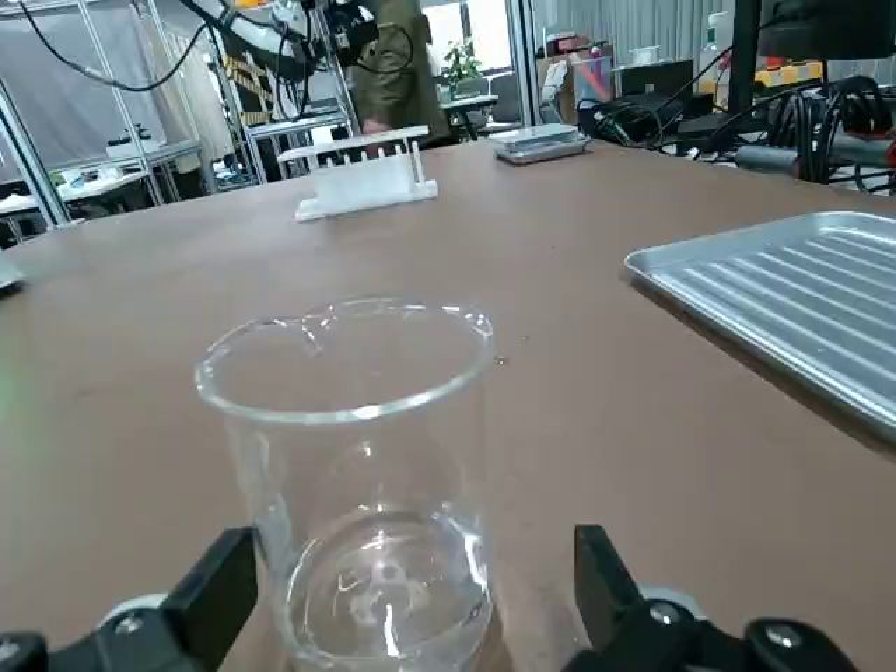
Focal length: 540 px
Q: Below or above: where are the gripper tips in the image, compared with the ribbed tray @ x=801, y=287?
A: Below.
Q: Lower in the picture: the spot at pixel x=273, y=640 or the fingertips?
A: The spot at pixel x=273, y=640.
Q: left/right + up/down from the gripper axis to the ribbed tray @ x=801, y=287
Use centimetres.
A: 23.4 centimetres to the right; 6.5 centimetres up.
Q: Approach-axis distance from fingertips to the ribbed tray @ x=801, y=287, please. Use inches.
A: 7.9 inches.
